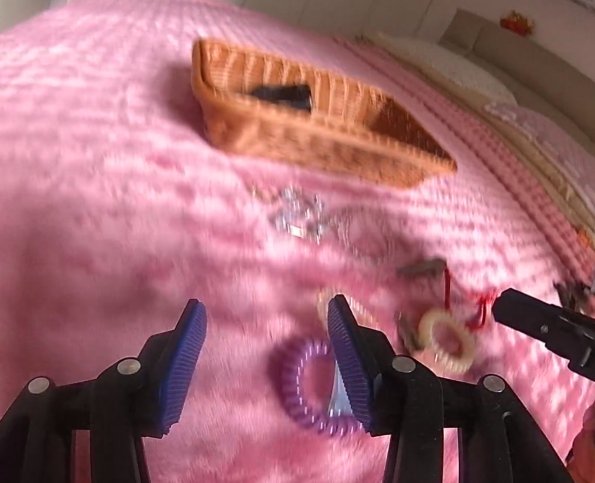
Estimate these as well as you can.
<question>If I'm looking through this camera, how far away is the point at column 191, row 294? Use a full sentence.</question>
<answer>The range from the camera to the point at column 191, row 294 is 0.153 m.</answer>
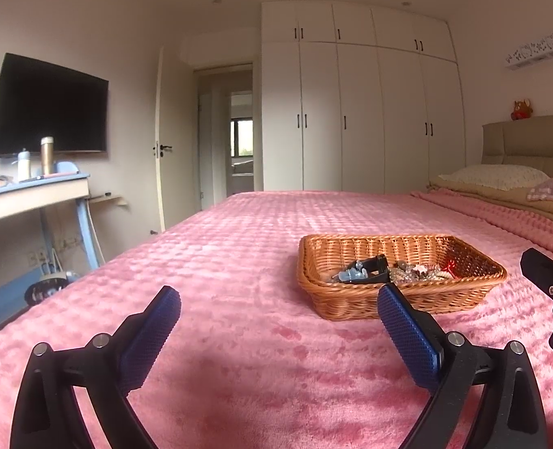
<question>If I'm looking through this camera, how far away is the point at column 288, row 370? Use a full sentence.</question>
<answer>The range from the camera to the point at column 288, row 370 is 0.198 m.</answer>
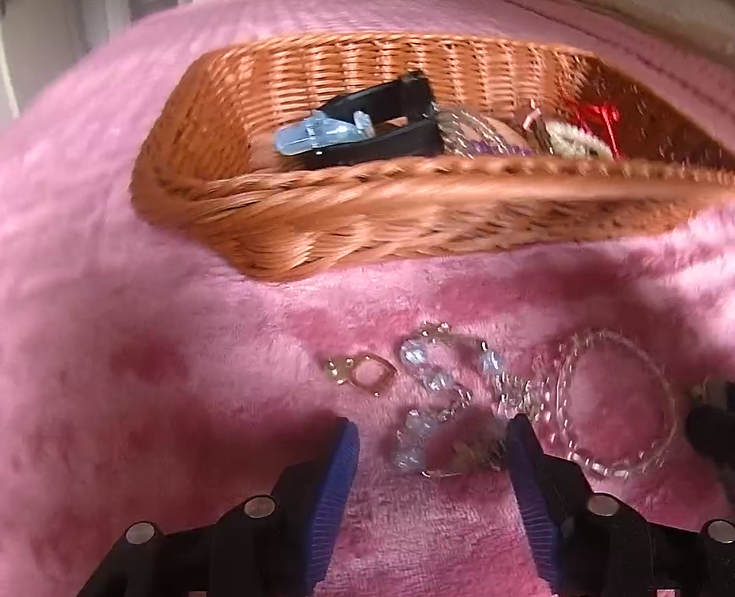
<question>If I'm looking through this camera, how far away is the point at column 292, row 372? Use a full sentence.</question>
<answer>The range from the camera to the point at column 292, row 372 is 0.135 m.</answer>
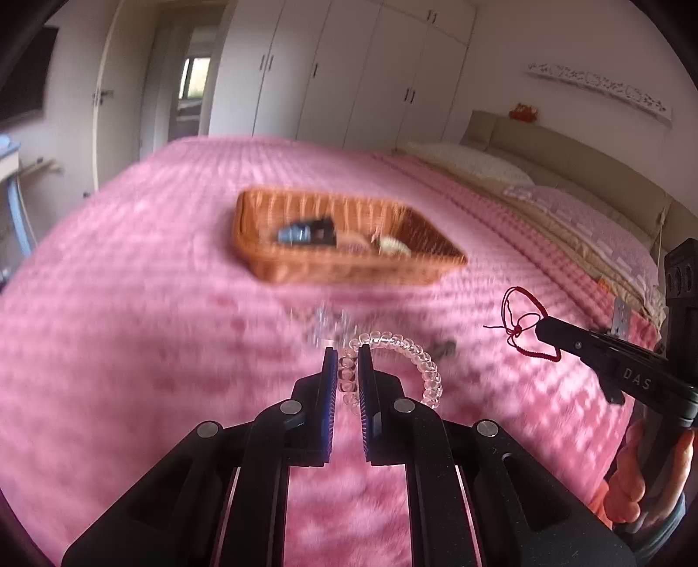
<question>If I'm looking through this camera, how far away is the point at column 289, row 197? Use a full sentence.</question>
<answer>The range from the camera to the point at column 289, row 197 is 0.376 m.</answer>
